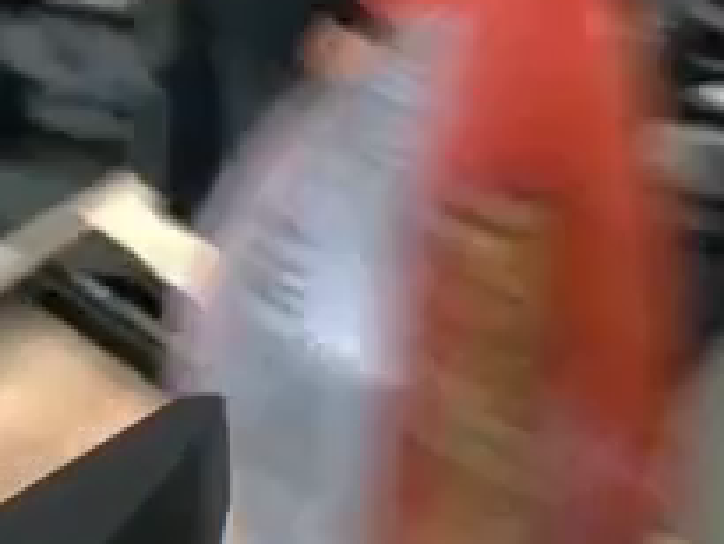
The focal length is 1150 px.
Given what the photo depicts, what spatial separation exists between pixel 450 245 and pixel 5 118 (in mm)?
156

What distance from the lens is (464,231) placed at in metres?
0.117

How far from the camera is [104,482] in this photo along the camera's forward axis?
85mm

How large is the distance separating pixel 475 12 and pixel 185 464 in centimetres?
5.7

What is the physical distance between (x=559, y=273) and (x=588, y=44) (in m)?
0.024

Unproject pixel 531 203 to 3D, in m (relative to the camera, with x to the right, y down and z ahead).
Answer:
(0.017, -0.007, 0.115)

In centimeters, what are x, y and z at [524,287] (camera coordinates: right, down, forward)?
(1.7, 0.2, 11.7)

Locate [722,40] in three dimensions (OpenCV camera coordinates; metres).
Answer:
(0.080, -0.052, 0.250)

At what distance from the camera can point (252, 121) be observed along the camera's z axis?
0.213 m

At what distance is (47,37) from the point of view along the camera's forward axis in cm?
23.6

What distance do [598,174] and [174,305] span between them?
0.714m

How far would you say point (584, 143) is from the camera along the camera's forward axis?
0.116 meters

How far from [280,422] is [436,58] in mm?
45

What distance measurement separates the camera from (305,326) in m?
0.131

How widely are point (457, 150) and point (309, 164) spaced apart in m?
0.026

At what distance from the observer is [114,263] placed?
816mm

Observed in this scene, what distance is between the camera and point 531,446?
0.120 m

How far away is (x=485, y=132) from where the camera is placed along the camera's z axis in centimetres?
11.6
